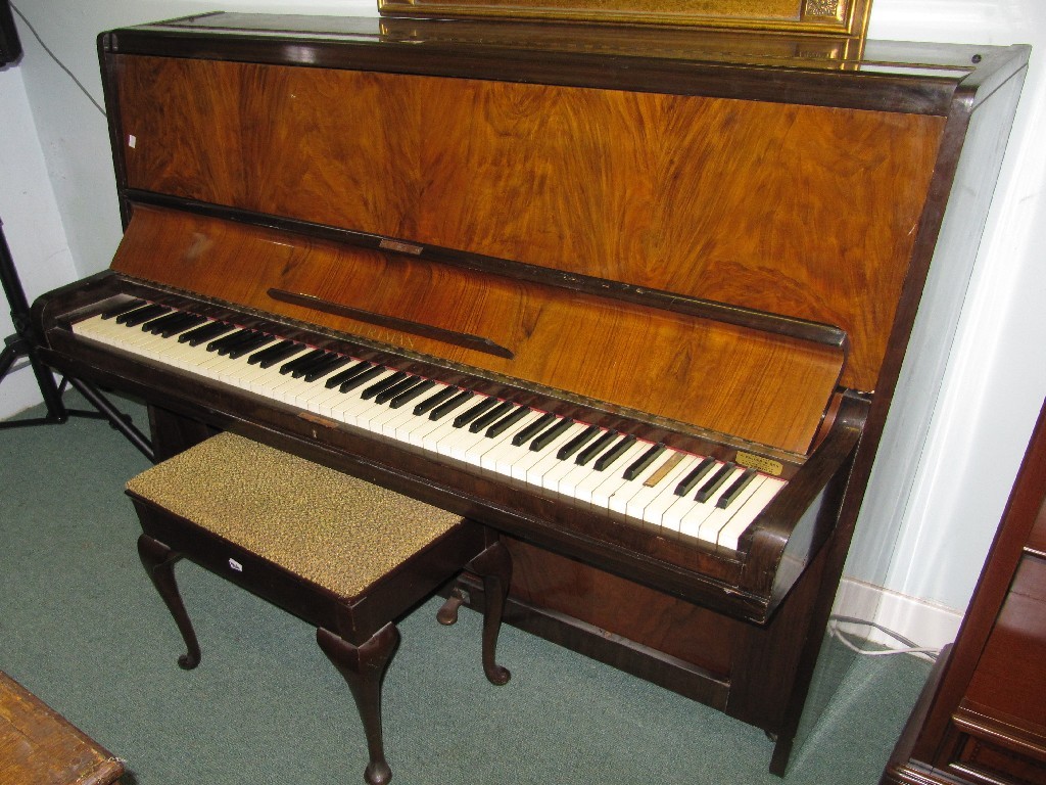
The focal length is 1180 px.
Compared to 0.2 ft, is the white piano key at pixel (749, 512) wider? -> No.
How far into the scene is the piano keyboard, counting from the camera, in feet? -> Depth: 5.9 ft.
